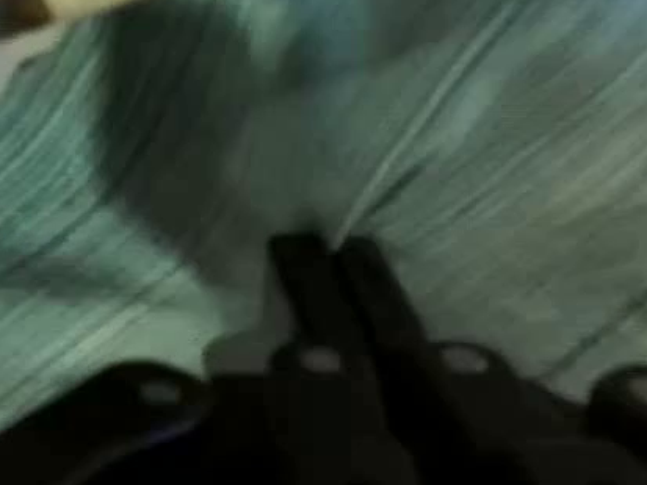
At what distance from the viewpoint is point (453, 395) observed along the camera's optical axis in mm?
126

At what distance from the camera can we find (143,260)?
0.159 m

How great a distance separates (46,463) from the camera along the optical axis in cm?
10.6

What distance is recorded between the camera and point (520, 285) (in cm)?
16.7

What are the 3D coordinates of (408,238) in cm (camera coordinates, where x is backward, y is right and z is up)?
(-16.4, 1.1, 0.1)

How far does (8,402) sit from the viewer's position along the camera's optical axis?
16.2 centimetres

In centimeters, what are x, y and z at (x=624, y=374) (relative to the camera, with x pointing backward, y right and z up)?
(-13.2, 3.1, -1.4)

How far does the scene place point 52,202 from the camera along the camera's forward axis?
15.5cm

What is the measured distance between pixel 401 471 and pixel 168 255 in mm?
65

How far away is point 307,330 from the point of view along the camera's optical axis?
140 millimetres

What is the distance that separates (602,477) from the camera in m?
0.106

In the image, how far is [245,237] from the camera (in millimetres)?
161

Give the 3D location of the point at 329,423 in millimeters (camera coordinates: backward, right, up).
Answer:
(-114, 0, -17)
